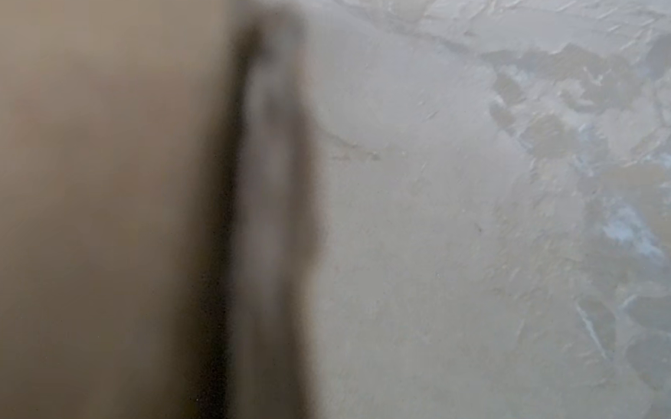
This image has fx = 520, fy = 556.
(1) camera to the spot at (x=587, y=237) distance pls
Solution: 0.205 m.
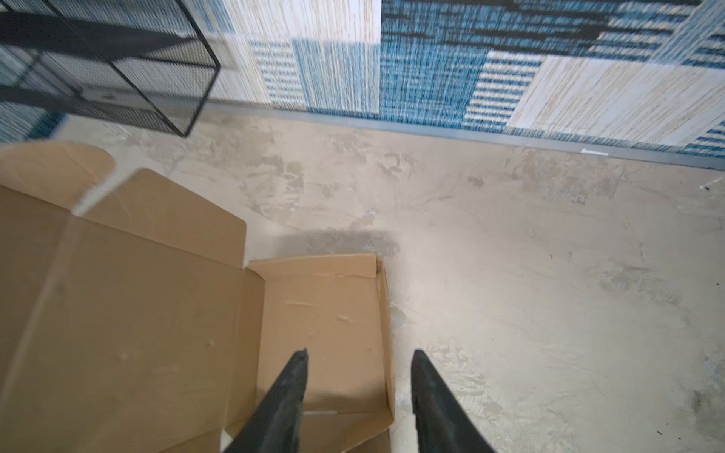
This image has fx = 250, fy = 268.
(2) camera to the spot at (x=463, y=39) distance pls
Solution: 0.324 m.
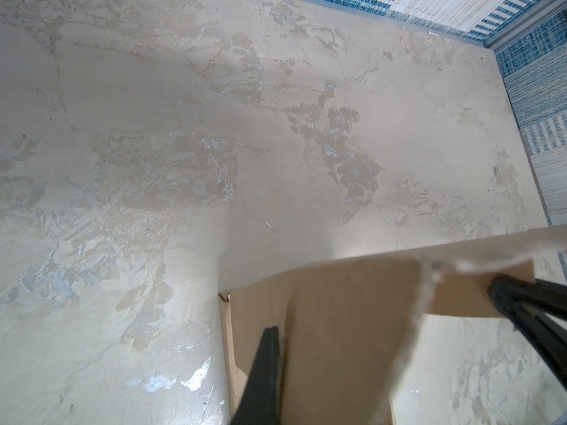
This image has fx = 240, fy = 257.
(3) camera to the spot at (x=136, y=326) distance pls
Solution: 0.222 m.
